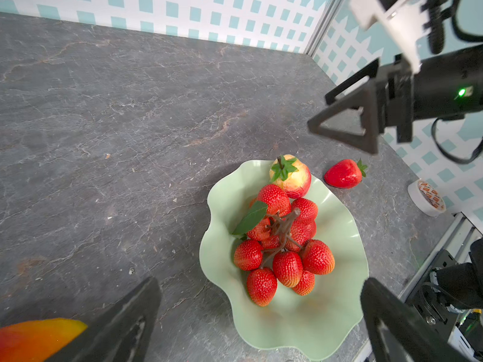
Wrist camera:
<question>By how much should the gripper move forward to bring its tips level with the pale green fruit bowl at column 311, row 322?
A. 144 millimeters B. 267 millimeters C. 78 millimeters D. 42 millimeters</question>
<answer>C.</answer>
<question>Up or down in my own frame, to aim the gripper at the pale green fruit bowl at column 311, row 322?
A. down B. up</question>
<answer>A.</answer>
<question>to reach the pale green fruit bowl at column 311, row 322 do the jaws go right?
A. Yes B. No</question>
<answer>A.</answer>
